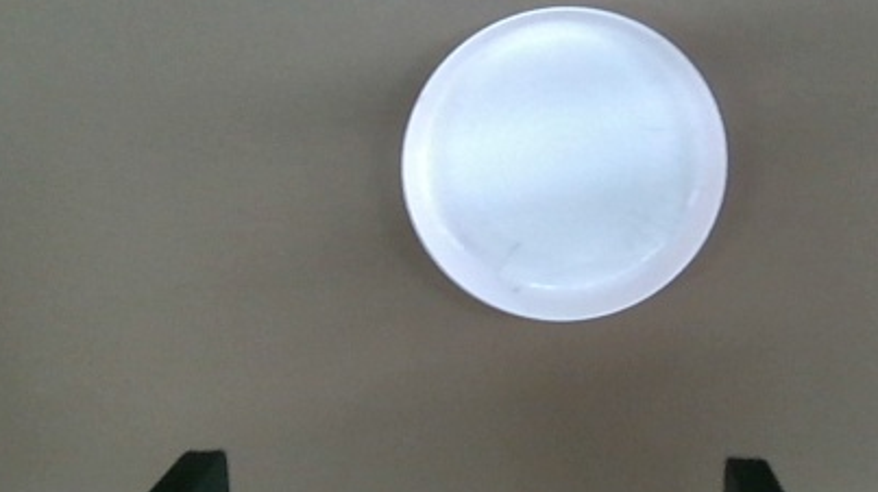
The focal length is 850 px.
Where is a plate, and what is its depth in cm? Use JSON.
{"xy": [565, 140], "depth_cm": 49.6}
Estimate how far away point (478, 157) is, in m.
0.496
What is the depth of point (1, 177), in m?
0.492
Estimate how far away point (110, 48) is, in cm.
47.7
